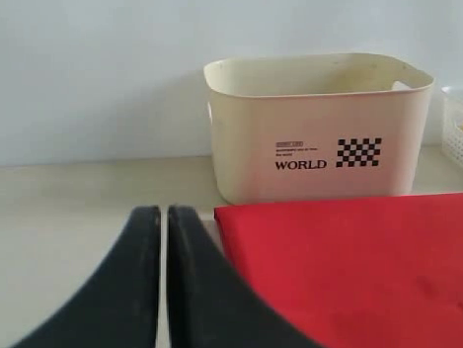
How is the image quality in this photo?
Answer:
The scene is evenly lit, but the picture is a little soft and low in resolution.
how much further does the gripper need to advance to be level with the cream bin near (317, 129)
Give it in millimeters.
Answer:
389 mm
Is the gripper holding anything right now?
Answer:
No, nothing appears to be held.
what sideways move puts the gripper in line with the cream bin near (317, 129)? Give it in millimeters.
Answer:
right by 167 mm
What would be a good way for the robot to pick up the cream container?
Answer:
Grip it by its upper rim.
